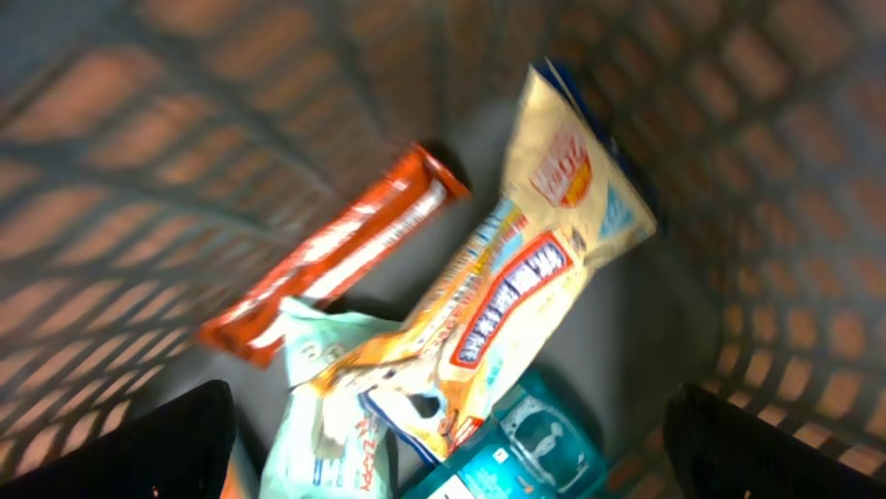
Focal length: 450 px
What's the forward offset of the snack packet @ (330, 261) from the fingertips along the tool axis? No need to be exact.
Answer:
The snack packet @ (330, 261): 0.16m.
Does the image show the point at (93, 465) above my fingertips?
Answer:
No.
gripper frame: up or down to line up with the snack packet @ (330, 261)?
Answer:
Move down.
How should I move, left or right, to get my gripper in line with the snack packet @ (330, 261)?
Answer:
Hmm, left.
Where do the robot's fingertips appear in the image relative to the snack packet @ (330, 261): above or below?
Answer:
The robot's fingertips appear below the snack packet @ (330, 261) in the image.
